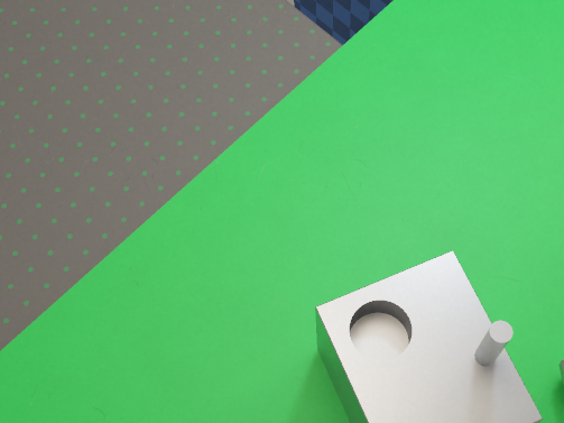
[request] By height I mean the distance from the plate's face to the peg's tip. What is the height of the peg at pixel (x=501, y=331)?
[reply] 4 centimeters
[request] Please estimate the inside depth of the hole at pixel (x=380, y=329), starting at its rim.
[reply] 2 centimeters
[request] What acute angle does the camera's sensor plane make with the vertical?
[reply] 64°
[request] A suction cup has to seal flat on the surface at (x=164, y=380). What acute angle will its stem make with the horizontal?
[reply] 90°
